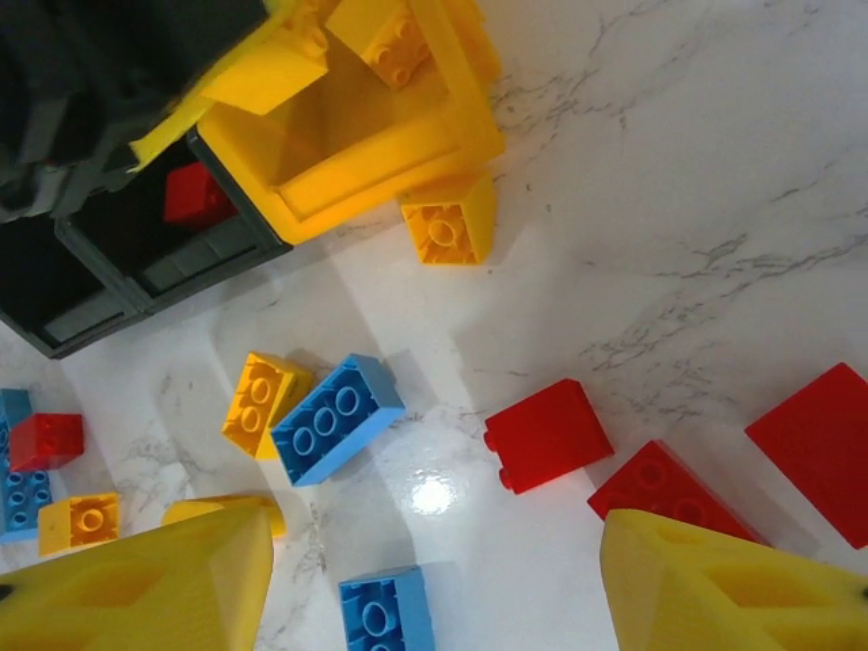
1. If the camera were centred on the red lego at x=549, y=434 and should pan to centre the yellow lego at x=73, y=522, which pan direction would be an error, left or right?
right
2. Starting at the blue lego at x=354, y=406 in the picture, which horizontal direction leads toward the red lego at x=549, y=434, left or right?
right
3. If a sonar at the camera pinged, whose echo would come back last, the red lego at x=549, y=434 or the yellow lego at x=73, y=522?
the yellow lego
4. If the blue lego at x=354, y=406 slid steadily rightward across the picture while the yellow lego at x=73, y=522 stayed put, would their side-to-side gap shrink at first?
no
